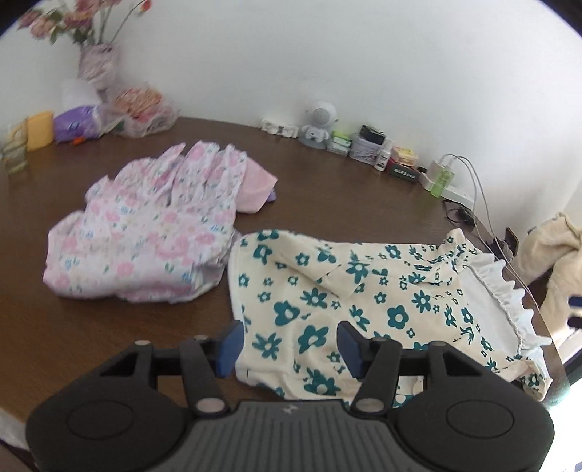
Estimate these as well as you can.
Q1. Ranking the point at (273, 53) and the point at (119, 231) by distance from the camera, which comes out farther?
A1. point at (273, 53)

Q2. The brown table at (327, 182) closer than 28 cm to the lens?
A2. no

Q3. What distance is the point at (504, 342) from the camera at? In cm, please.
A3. 32.5

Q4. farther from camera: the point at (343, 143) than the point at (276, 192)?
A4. yes

